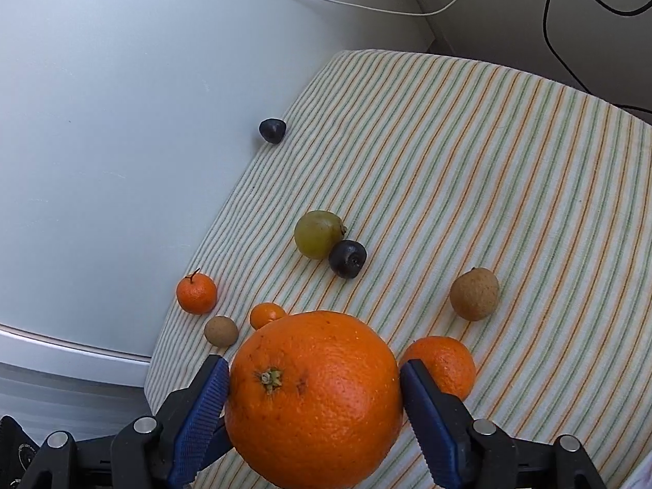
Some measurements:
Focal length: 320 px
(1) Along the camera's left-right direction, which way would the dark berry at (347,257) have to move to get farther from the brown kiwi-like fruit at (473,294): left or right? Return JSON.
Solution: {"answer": "left"}
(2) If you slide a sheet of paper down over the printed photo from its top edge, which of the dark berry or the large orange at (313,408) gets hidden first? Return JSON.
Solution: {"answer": "the dark berry"}
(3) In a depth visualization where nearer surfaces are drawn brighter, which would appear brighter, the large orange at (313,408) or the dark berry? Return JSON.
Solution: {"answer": "the large orange"}
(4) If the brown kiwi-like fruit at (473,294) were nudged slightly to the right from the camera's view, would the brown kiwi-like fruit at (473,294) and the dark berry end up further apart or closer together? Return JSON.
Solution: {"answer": "further apart"}
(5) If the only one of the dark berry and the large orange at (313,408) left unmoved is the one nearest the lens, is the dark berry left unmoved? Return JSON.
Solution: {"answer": "no"}
